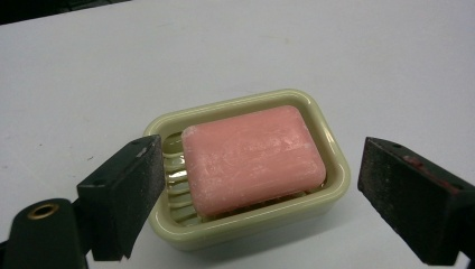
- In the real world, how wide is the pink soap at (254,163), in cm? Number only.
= 5.1
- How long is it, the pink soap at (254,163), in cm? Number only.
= 7.4
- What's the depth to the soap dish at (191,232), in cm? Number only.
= 13.0
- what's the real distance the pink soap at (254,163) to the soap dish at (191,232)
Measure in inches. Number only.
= 2.0
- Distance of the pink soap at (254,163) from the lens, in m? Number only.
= 0.135
